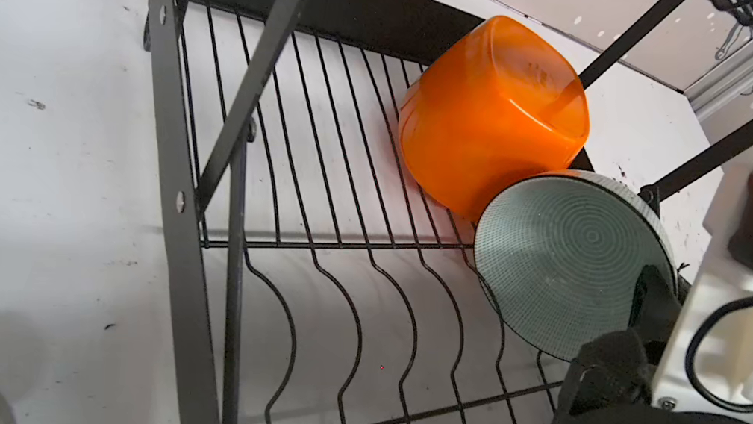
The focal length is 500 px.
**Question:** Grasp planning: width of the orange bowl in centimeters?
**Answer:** 12.3cm

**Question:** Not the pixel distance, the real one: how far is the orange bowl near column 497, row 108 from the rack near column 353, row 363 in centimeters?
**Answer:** 15.4cm

